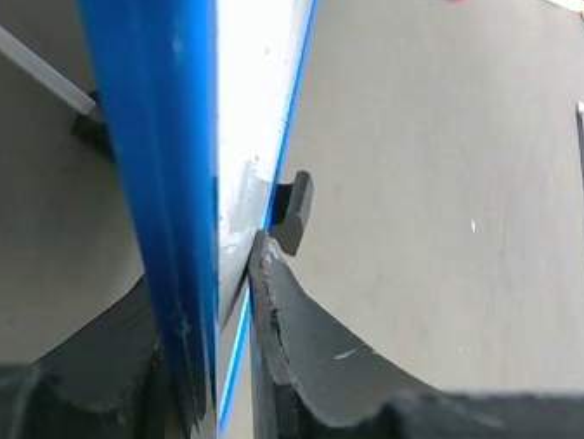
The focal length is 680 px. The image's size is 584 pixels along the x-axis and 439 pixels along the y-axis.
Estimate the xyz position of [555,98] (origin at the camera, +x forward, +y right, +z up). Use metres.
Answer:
(0.551, 0.206, 0.096)

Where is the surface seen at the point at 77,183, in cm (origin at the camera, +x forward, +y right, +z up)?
(17.0, -5.5, 0.9)

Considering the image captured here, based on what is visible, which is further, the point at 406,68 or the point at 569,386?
the point at 569,386

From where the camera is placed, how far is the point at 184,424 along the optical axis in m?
0.108

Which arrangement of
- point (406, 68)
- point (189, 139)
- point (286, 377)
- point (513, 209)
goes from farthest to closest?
point (513, 209) → point (406, 68) → point (286, 377) → point (189, 139)

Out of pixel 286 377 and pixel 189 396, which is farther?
pixel 189 396

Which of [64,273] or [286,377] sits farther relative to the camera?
[64,273]

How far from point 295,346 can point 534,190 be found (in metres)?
0.425

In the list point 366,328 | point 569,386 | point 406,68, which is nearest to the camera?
point 366,328

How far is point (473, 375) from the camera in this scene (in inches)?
14.50

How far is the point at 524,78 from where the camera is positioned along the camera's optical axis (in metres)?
0.488

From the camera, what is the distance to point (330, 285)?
0.865ft

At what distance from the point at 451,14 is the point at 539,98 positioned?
0.518ft

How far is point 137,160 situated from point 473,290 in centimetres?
34.0

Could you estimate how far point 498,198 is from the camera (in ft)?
1.387

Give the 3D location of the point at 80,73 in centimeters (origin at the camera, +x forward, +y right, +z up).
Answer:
(17.2, -5.6, 3.8)

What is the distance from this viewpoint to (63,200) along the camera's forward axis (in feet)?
0.544

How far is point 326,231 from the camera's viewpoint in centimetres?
26.4

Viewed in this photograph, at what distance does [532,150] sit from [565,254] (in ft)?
0.298

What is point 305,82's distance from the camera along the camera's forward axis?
261 millimetres

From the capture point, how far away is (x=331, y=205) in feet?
0.884

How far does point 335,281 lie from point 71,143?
0.427 feet
